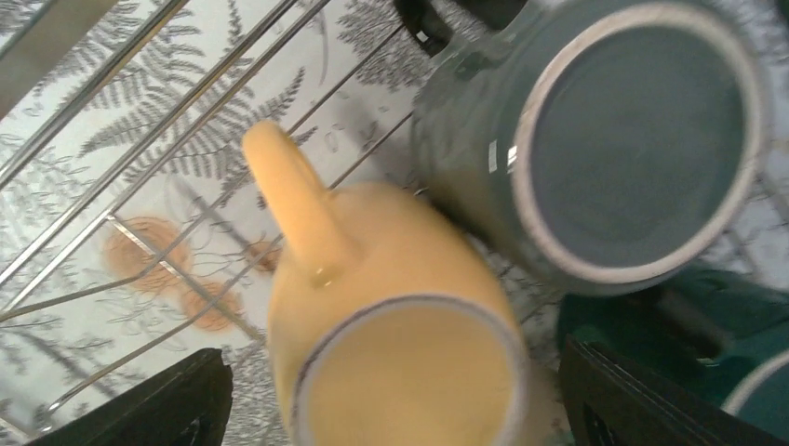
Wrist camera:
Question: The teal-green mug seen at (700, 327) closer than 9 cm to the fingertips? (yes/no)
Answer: No.

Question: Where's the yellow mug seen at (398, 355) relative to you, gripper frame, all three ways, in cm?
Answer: 0.1 cm left, 0.9 cm up and 0.5 cm back.

